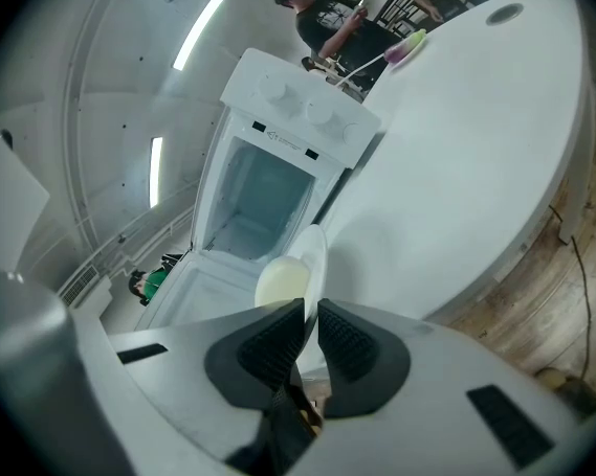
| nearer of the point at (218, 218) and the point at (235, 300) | point at (235, 300) |
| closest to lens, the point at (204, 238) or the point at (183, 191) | point at (204, 238) |
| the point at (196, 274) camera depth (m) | 0.327 |
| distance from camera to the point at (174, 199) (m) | 3.580 |
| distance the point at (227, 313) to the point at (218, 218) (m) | 0.254 |
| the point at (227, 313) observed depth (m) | 0.311 |
